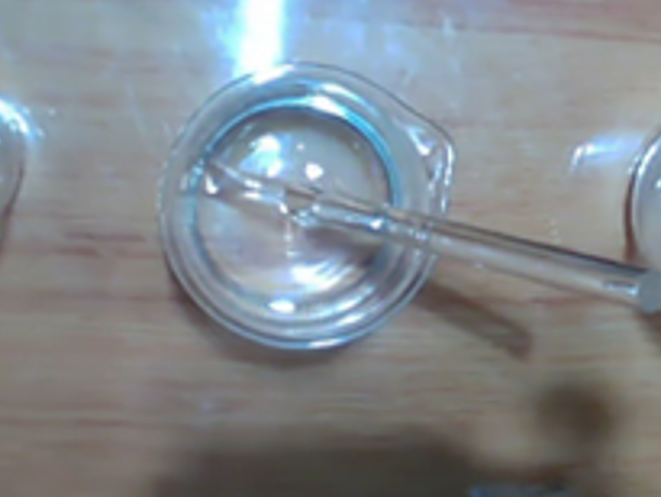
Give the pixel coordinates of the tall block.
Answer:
The camera can't see the tall block from here.
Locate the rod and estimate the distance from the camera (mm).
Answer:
(465, 246), 512 millimetres
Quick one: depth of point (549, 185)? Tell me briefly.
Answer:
Maybe 512 millimetres.
